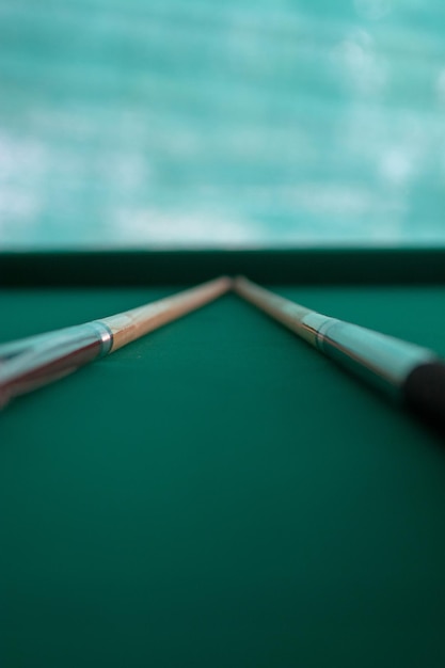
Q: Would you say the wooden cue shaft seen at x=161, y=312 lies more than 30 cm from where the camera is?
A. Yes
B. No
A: A.
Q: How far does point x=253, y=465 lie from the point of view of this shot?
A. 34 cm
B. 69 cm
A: A.
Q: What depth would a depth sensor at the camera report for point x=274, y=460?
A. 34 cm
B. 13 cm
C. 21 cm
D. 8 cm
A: A.
